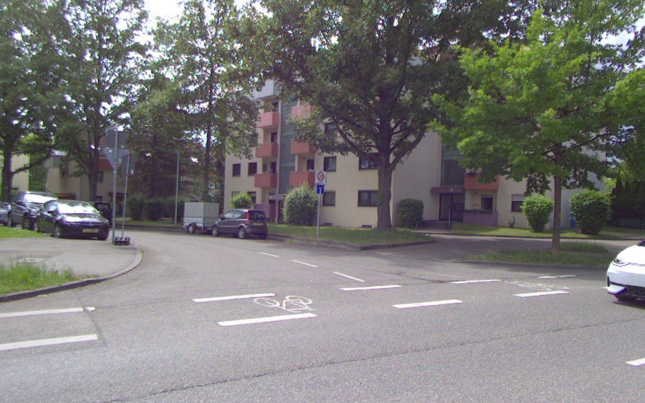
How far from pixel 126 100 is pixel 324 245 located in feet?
80.2

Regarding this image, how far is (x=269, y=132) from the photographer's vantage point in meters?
44.0

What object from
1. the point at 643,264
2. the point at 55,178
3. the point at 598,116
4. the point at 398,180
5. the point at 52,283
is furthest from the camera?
the point at 55,178

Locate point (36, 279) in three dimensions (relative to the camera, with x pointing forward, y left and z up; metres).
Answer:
(8.04, 5.08, -1.33)

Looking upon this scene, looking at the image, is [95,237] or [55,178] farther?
[55,178]

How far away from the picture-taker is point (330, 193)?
38.2 metres

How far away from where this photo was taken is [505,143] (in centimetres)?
1462

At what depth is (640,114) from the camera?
13.4 meters

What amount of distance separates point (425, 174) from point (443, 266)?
82.1 ft

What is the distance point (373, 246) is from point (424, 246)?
2.19 m

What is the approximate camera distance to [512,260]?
14.6m

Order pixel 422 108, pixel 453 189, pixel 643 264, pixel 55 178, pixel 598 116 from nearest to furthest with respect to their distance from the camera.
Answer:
1. pixel 643 264
2. pixel 598 116
3. pixel 422 108
4. pixel 453 189
5. pixel 55 178

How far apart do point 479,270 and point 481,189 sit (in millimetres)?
25129

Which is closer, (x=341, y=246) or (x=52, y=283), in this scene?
(x=52, y=283)

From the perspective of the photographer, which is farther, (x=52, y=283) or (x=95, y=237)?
(x=95, y=237)

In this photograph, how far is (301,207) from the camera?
117ft

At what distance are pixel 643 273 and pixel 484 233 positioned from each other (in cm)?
1944

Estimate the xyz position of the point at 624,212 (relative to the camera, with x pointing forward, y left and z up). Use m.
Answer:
(40.01, -25.33, -0.90)

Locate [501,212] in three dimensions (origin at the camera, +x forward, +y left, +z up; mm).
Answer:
(34461, -13036, -795)

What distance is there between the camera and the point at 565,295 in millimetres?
8881

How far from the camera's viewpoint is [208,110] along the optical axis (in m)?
29.0

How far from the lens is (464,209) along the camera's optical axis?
35621 mm

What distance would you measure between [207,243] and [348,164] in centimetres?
2060
